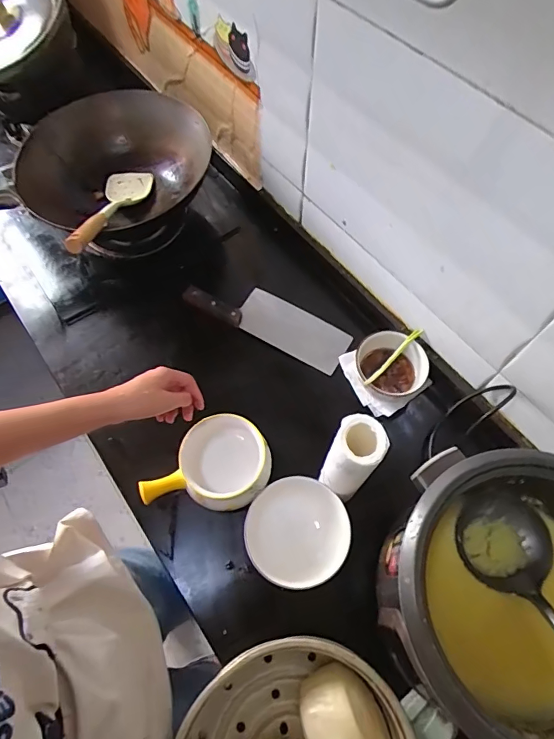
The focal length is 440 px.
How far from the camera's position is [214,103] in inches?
33.58

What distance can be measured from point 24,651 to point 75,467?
4.309 ft

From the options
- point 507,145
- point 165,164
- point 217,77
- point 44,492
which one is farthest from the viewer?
point 44,492

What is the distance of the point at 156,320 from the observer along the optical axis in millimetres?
832

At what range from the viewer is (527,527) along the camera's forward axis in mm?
534

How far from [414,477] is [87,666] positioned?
1.227 ft

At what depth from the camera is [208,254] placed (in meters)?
0.966

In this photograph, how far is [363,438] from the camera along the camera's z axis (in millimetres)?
475

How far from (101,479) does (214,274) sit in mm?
895

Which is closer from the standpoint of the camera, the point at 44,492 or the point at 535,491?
the point at 535,491

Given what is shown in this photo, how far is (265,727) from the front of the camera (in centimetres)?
48.9

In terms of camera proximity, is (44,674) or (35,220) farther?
(35,220)

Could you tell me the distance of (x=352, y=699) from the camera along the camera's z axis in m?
0.457

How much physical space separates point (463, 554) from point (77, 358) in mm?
674

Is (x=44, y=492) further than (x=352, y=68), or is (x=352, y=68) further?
(x=44, y=492)

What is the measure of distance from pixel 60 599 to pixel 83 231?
19.40 inches

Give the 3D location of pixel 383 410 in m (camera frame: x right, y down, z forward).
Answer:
(0.176, 0.069, 0.728)

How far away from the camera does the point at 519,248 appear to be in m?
0.543

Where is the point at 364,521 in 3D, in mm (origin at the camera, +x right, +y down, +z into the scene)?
(146, 252, 727)

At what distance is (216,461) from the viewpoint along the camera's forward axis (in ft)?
2.300

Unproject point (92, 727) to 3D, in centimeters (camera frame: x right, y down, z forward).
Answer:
(-16.1, 31.1, 38.1)

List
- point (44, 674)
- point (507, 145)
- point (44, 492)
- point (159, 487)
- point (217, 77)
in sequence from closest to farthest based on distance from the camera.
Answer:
point (44, 674) → point (507, 145) → point (159, 487) → point (217, 77) → point (44, 492)

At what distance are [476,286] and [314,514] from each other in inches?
15.16
